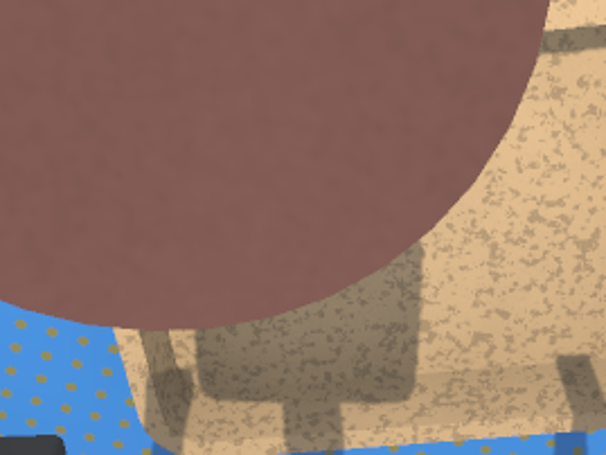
### From where this photo was taken, how far away is the tray at pixel x=503, y=275?
[a] 28 centimeters [b] 40 centimeters
[a] 28 centimeters

### camera distance: the surface at x=269, y=57 less than the surface at x=354, y=438?
[a] No [b] Yes
[b] Yes

### Depth reading at the surface at x=503, y=305?
[a] 29 centimeters [b] 18 centimeters
[a] 29 centimeters

### How far back from the lens is the surface at x=532, y=291?
[a] 97 centimeters [b] 15 centimeters [c] 28 centimeters [d] 53 centimeters
[c] 28 centimeters

### Measure how far the surface at x=300, y=399 and the tray at pixel x=503, y=275 are from each other.
[a] 4 centimeters [b] 8 centimeters
[b] 8 centimeters

### How much distance separates the camera from the surface at x=212, y=381?
[a] 31 centimeters [b] 10 centimeters [c] 17 centimeters
[a] 31 centimeters

### From where this photo was taken, how far away is the surface at x=456, y=291?
[a] 44 centimeters [b] 29 centimeters [c] 67 centimeters
[b] 29 centimeters

